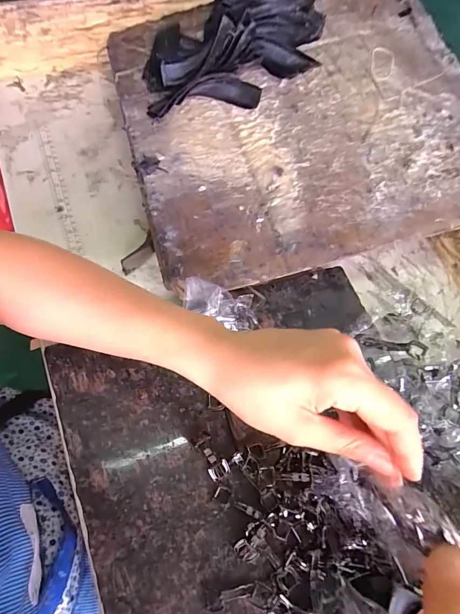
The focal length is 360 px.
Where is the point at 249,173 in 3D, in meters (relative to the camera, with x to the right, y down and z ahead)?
(0.018, -0.151, 0.448)

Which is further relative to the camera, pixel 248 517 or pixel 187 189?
pixel 187 189

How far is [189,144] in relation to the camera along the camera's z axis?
45.7 cm

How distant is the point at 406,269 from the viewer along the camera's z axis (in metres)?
0.512

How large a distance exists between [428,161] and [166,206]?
30.9 centimetres

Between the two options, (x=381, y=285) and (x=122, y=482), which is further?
(x=381, y=285)

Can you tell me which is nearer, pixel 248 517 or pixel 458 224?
pixel 248 517

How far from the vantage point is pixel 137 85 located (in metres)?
0.507

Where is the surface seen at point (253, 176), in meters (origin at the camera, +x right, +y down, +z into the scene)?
(0.023, -0.146, 0.446)

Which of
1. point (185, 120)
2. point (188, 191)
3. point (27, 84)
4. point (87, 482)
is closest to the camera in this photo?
point (87, 482)

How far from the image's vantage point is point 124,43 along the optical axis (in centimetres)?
56.2

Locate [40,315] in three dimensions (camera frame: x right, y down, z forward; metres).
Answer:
(-0.141, 0.008, 0.251)

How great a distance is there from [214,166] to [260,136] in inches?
2.79

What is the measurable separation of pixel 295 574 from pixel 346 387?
0.216 metres

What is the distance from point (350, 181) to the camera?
44.8 cm

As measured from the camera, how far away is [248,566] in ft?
0.944

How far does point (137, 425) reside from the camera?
327 mm

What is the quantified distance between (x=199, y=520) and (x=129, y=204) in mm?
382

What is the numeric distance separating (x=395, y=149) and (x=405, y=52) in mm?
168

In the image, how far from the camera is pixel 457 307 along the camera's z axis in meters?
0.492

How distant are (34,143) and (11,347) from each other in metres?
0.855

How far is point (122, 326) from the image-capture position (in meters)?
0.229

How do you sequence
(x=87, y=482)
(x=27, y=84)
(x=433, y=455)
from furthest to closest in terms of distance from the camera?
1. (x=27, y=84)
2. (x=433, y=455)
3. (x=87, y=482)
